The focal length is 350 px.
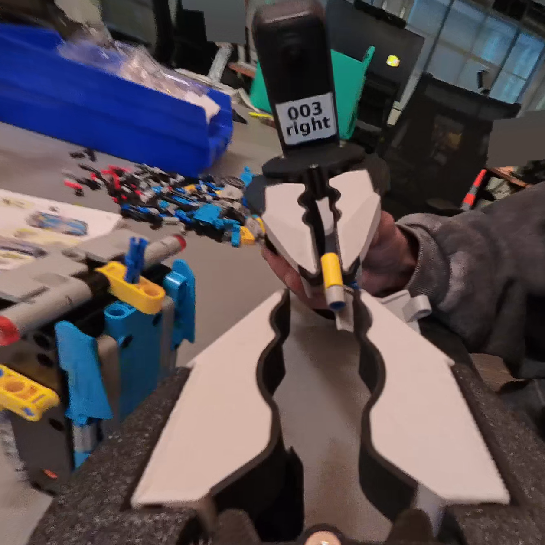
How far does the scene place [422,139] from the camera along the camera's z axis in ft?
4.679

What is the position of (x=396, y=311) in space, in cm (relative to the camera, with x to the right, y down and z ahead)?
(6.0, 1.9, 15.9)

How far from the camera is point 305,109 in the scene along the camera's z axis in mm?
258

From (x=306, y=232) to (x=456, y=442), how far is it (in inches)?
4.78

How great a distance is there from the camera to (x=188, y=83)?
664 mm

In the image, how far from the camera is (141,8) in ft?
17.862

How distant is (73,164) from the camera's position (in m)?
0.507

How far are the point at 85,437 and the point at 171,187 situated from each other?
42.6 centimetres

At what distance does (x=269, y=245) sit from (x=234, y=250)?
5.78 inches

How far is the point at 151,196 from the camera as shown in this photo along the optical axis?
1.551 feet

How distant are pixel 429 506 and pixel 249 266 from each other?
34.7 cm

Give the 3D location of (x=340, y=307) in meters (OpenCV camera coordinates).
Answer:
(0.028, 0.015, 0.139)

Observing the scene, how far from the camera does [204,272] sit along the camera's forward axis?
36.2cm

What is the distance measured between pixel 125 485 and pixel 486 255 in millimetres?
391

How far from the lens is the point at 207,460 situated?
0.067 m

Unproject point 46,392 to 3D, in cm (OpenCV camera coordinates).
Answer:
(-7.2, 4.0, 12.2)

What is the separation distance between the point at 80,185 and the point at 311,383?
365 millimetres

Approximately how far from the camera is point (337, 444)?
8.42 inches
